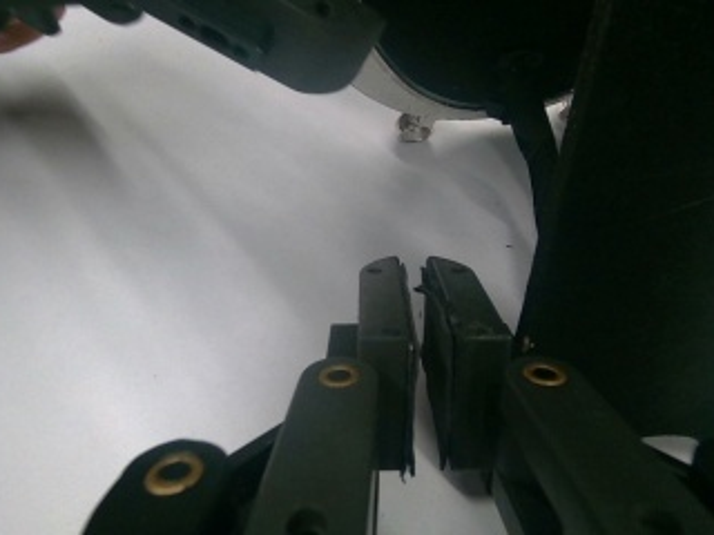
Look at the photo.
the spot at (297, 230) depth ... 14.8 cm
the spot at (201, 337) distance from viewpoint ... 13.1 cm
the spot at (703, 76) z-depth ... 8.3 cm
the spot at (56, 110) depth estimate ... 18.6 cm
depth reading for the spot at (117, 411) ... 12.1 cm
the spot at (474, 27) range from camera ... 11.0 cm
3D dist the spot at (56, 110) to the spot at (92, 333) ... 10.2 cm
